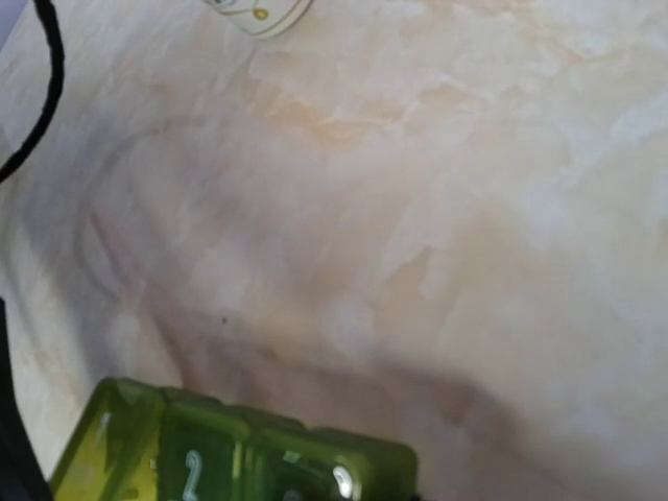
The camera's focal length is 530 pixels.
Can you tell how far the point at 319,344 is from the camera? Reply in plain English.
The point at 319,344 has a depth from the camera of 13.1 centimetres.
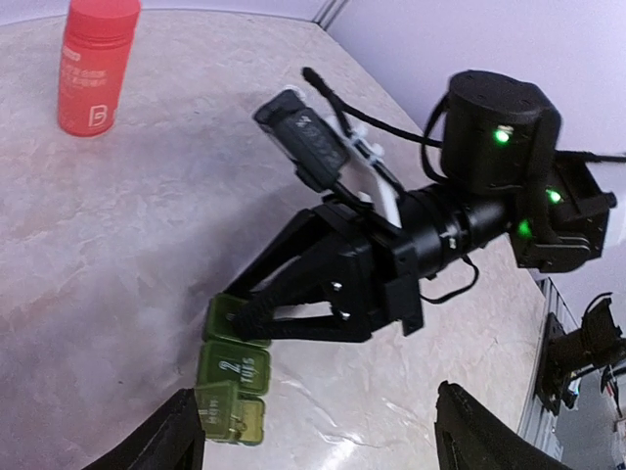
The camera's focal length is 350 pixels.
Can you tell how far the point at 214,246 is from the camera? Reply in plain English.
The point at 214,246 has a depth from the camera of 24.4 centimetres.
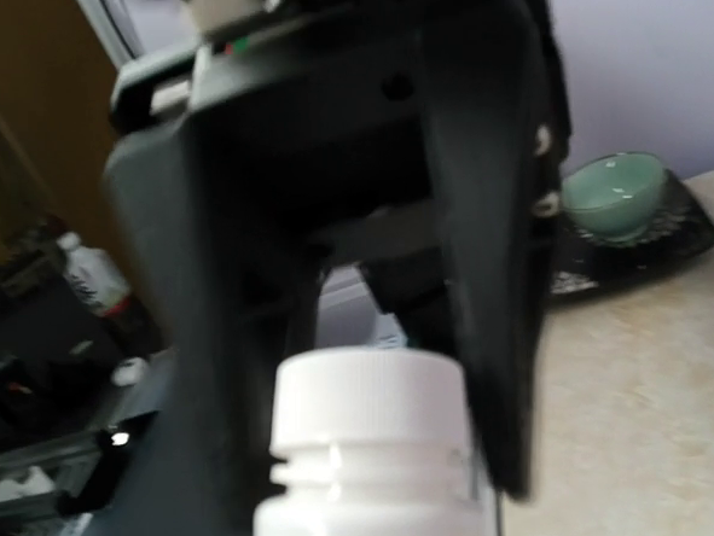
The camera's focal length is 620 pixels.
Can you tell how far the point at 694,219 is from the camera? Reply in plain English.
The point at 694,219 has a depth from the camera of 57.3 centimetres.
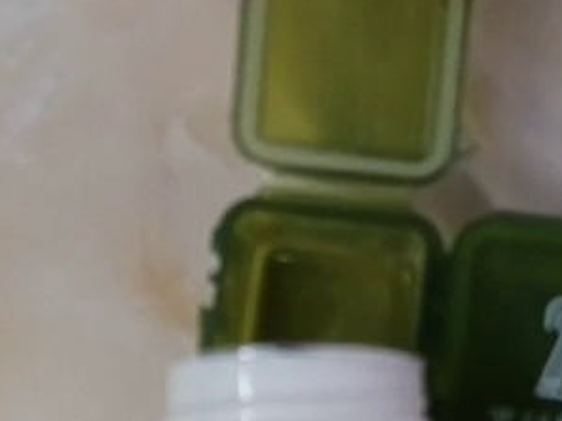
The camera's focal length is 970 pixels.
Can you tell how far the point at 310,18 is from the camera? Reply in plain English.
The point at 310,18 has a depth from the camera of 11.7 centimetres.
